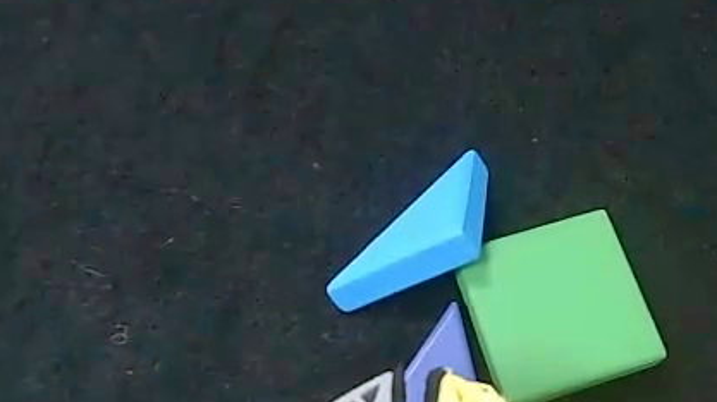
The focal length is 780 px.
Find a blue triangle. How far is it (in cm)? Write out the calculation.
Pixel: (434, 236)
Edges: (365, 305), (486, 190)
Span in the image = √((486 - 365)² + (305 - 190)²) = 167 px
Physical span ≈ 3.7 cm
Depth = focal length · physical span / span in the image = 780 · 3.7 / 167 = 17.3 cm
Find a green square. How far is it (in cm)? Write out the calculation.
Pixel: (559, 313)
Edges: (530, 231), (587, 387)
Span in the image = √((587 - 530)² + (387 - 231)²) = 166 px
Physical span ≈ 3.5 cm
Depth = focal length · physical span / span in the image = 780 · 3.5 / 166 = 16.4 cm
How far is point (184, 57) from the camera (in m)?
0.193
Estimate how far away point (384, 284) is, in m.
0.167
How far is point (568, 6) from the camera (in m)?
0.202
